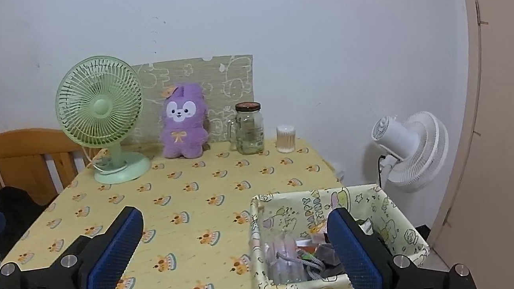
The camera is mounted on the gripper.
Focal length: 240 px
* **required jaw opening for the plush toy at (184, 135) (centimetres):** 11.9
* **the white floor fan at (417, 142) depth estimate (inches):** 24.9
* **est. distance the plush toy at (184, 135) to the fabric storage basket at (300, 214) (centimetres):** 44.2
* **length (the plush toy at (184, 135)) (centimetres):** 22.3
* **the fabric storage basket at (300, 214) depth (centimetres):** 32.8
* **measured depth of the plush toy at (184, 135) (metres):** 0.682
